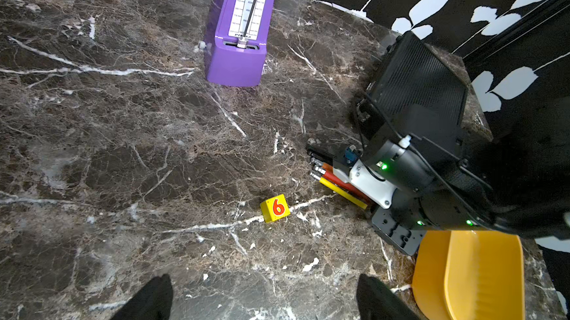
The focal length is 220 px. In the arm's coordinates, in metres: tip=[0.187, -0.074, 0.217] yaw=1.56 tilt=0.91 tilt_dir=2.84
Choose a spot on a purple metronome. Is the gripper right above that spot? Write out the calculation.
Purple metronome: at (241, 9)
Where the gripper would land: (211, 268)
Offset right in the picture ≈ -0.004 m
Offset up in the picture ≈ 0.288 m
Picture right, in the arm's axes = (cos(yaw), sin(yaw)) = (cos(1.56), sin(1.56)) = (0.011, 1.000)
Picture up, in the arm's axes = (-sin(yaw), cos(yaw)) = (-1.000, 0.011)
Move = offset right × picture right + offset up × picture up = -0.004 × (0.011, 1.000) + 0.288 × (-1.000, 0.011) = (-0.288, -0.001) m
New position = tip + move = (0.187, -0.074) + (-0.288, -0.001) = (-0.101, -0.075) m
Length of the move = √((-0.288)² + (-0.001)²) = 0.288 m
Lined up (within 0.02 m)? 0.288 ≥ 0.02, so no
